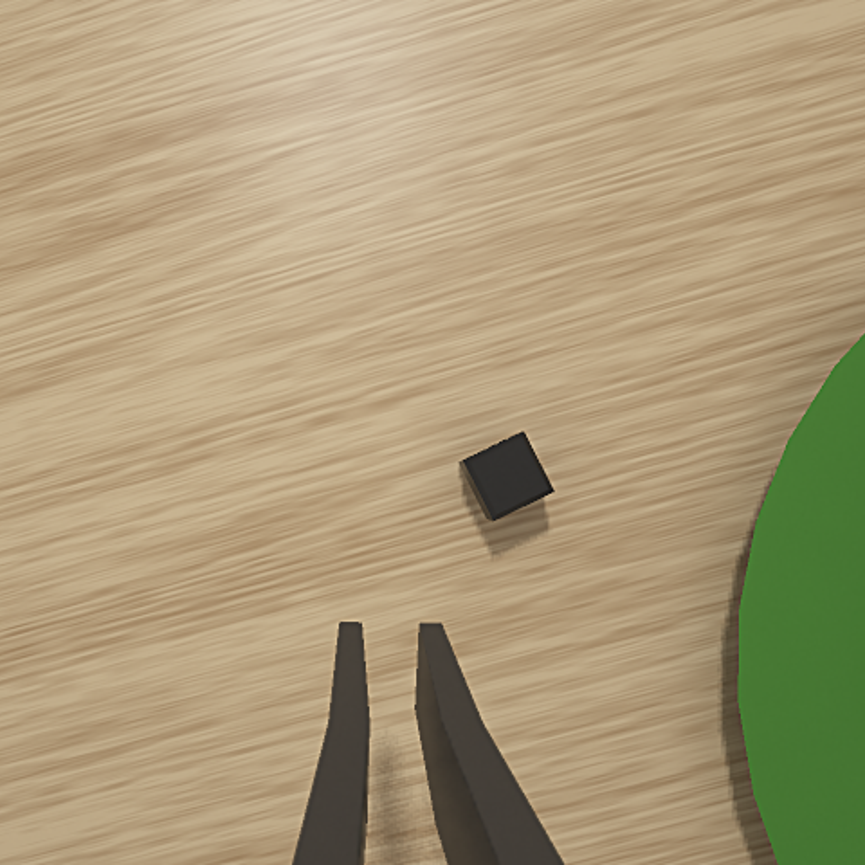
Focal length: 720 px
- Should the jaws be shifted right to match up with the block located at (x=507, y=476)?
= Yes.
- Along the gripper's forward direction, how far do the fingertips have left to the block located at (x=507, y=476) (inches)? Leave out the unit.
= 1.9
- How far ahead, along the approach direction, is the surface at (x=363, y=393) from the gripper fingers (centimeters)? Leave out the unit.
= 7.5
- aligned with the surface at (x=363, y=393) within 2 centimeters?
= No.
